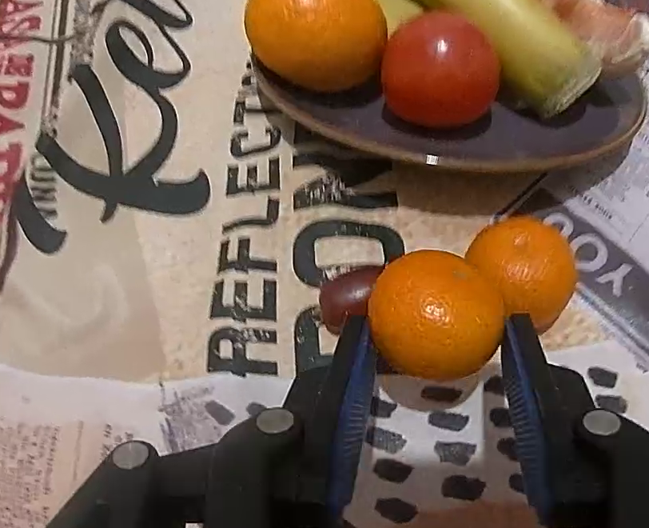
> Report the depth value at pixel (610, 50). In mm, please. Format: JSON
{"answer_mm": 171}
> If I'm looking through this camera, how far away is the long yellow-green fruit at (489, 13) in mm? Format: JSON
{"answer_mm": 178}
> Which has more distance from the camera: the red tomato at (439, 69) or the desk at (121, 185)? Format: JSON
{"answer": "desk"}
> Quick sanity check: the dark red grape at (347, 294) more than 300 millimetres out from the camera? Format: JSON
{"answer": false}
> Pixel (546, 166) vs pixel (417, 524): is the first one nearer the camera? Format: JSON
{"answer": false}
> Tell me the distance between the camera and the dark plate at (481, 137). In mm, please. Format: JSON
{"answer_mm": 188}
> How far does the camera sit from pixel (557, 99) in mm? Format: JSON
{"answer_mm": 178}
> Find the real distance, not the image one, between pixel (477, 94) and the desk at (121, 185). In mm, please. Format: JSON
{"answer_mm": 149}
